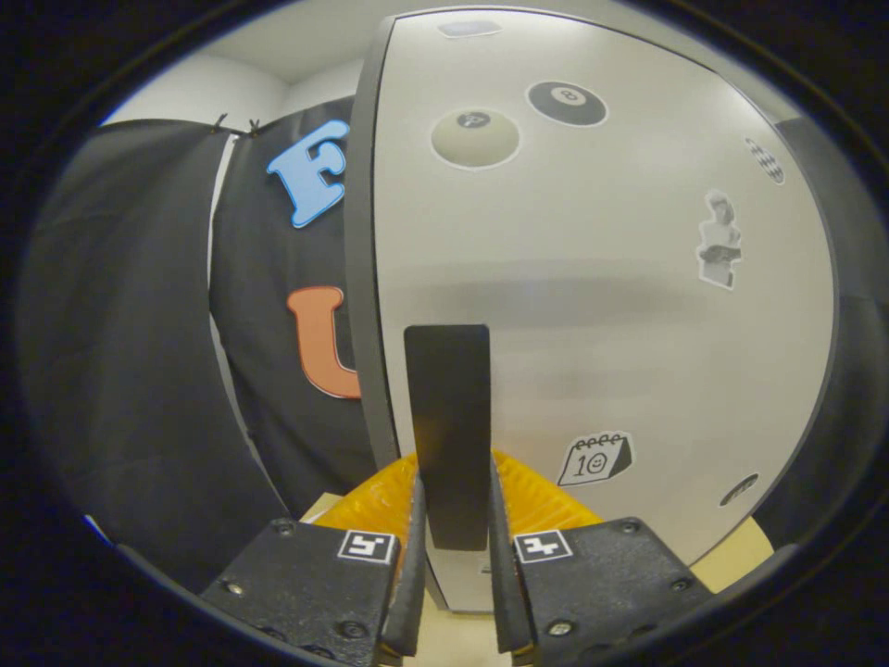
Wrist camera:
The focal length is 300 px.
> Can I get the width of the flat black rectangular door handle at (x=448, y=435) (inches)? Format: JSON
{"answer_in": 1.2}
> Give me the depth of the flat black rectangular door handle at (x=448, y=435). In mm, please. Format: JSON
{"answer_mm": 110}
